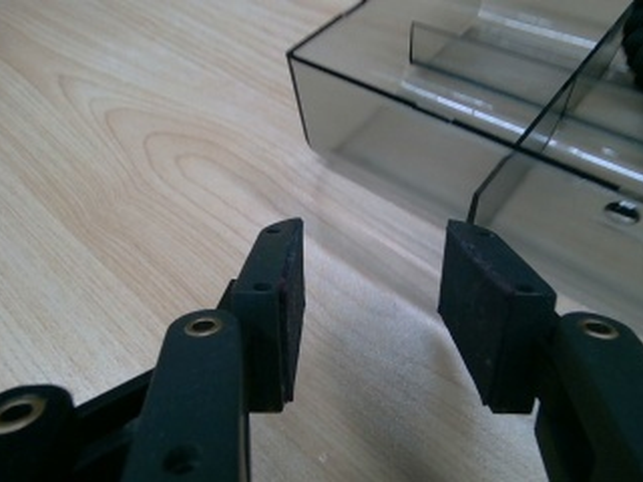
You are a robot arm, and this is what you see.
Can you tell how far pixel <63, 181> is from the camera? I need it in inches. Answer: Close to 6.7 in.
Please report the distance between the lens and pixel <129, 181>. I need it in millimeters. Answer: Close to 165 mm.
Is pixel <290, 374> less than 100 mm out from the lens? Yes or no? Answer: Yes
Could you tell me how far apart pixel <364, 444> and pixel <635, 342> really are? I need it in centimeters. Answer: About 6.3 cm apart.
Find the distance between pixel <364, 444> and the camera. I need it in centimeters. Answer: Somewhere near 10.2 cm.
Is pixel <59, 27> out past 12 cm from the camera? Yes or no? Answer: Yes
